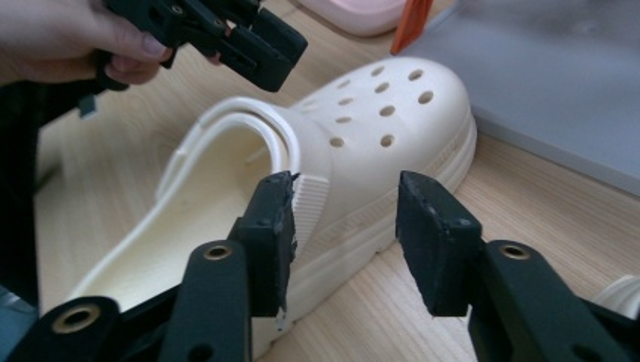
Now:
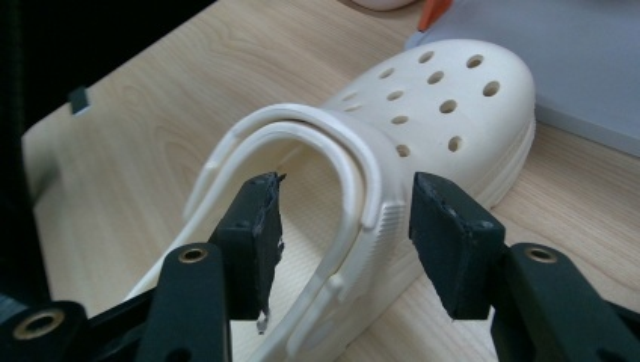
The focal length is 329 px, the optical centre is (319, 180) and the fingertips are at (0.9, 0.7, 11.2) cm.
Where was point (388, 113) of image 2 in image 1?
[336, 115]
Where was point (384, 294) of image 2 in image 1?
[328, 277]
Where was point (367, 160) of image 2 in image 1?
[292, 144]
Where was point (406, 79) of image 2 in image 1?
[358, 88]
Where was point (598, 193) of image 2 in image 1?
[531, 198]
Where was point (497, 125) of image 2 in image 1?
[430, 129]
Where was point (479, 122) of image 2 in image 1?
[411, 125]
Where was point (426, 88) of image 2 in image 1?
[372, 96]
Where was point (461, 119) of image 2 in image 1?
[396, 121]
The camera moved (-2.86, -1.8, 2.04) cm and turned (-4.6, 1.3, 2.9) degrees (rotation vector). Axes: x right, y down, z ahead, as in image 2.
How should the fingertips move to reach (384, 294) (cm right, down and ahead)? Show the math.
Match in image 1: (328, 277)
Lens distortion: small
Corrected for the turn = (328, 277) rotated by (4.6, -1.3, -2.9) degrees = (325, 248)
Parallax in x = 325 - 384 = -59 px
Pixels from centre = 325 - 319 = 6 px
Depth = (focal length × move right - pixels from centre × move ahead) / parallax = (329 × (-2.86) - 6 × 2.04) / (-59) = (-940.94 - 12.24) / (-59) = -953.18 / (-59) = 16.2 cm
Right of the camera = (x - centre x) × depth / focal length = (384 - 319) × 16.2 / 329 = 3.2 cm
Down from the camera = (y - centre y) × depth / focal length = (294 - 180) × 16.2 / 329 = 5.6 cm
Offset = (right, down, depth) - fingertips = (3.2, 5.6, 16.2) - (0.9, 0.7, 11.2) = (2.3, 4.9, 5.0) cm
Is that point where the fingertips would close? no
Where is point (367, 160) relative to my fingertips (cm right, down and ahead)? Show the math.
Match in image 1: (292, 144)
Lens distortion: small
Corrected for the turn = (292, 144) rotated by (4.6, -1.3, -2.9) degrees = (282, 119)
Parallax in x = 282 - 367 = -85 px
Pixels from centre = 282 - 319 = -37 px
Depth = (focal length × move right - pixels from centre × move ahead) / parallax = (329 × (-2.86) - (-37) × 2.04) / (-85) = (-940.94 - (-75.48)) / (-85) = -865.46 / (-85) = 10.2 cm
Right of the camera = (x - centre x) × depth / focal length = (367 - 319) × 10.2 / 329 = 1.5 cm
Down from the camera = (y - centre y) × depth / focal length = (160 - 180) × 10.2 / 329 = -0.6 cm
Offset = (right, down, depth) - fingertips = (1.5, -0.6, 10.2) - (0.9, 0.7, 11.2) = (0.6, -1.3, -1.0) cm
Is that point where the fingertips would close? maybe
